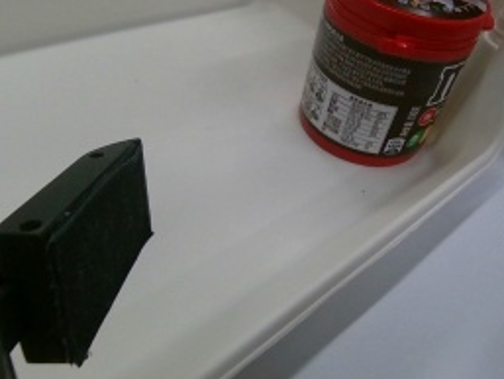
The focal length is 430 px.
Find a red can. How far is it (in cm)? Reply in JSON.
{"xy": [406, 20], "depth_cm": 15.3}
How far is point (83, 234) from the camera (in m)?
0.07
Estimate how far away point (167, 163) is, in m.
0.18
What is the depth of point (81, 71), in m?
0.21
